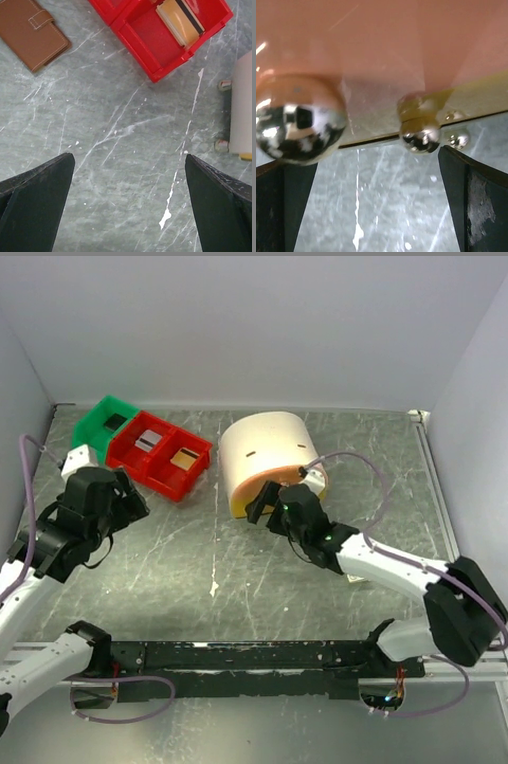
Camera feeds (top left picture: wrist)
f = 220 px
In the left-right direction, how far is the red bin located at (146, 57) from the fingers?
Right by 0.4 inches

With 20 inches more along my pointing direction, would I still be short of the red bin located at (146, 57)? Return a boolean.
False

